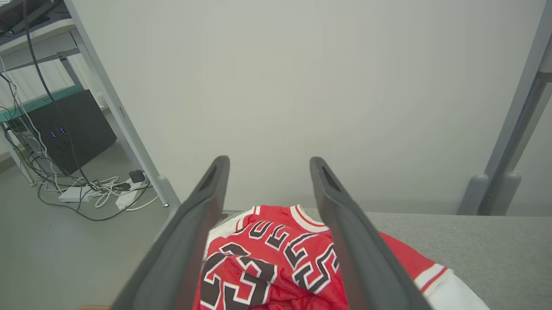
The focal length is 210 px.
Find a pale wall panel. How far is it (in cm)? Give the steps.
Position in the image: (302, 86)
Edges: (124, 106), (508, 106)
Apparent size = 508 - 124 = 384 px
Physical size ~ 103.0 cm
Distance = focal length * physical size / apparent size = 210 * 103.0 / 384 = 56.3 cm
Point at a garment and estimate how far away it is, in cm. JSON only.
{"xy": [276, 258], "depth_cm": 22.9}
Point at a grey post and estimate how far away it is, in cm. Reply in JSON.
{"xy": [509, 150], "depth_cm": 49.3}
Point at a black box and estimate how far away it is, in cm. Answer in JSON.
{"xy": [64, 129], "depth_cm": 141.6}
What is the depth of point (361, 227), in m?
0.07
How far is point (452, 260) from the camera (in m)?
0.27
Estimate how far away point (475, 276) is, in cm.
24.7
